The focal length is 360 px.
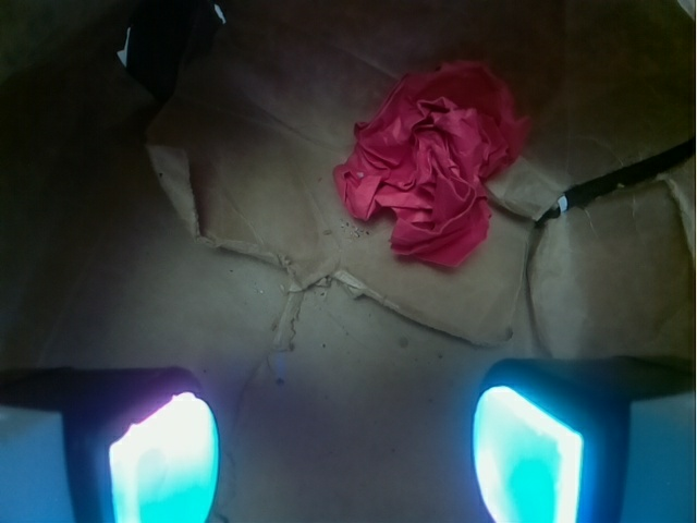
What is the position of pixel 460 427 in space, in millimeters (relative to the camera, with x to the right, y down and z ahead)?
(46, 58, 127)

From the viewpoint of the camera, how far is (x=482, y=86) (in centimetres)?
11.0

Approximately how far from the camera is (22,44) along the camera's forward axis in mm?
83

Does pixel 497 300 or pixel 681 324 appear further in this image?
pixel 497 300

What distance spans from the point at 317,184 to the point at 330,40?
0.171 ft

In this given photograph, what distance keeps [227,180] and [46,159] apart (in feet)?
0.19

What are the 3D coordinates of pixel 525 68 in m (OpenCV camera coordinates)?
(0.061, -0.062, 0.107)

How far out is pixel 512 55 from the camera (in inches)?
4.17

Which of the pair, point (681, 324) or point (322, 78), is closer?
point (681, 324)

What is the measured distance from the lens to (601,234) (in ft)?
0.42

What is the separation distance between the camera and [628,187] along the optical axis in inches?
4.50

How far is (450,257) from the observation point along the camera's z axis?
0.420ft

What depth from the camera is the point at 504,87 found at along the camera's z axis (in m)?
0.11

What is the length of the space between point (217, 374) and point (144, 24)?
0.12 metres

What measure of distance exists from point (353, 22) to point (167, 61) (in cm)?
6.8

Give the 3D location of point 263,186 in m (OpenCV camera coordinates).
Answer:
(-0.026, -0.030, 0.135)

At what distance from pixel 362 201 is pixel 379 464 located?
0.09 m

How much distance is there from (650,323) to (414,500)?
0.321ft

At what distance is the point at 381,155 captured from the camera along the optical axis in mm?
134

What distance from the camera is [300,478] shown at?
11.4 centimetres
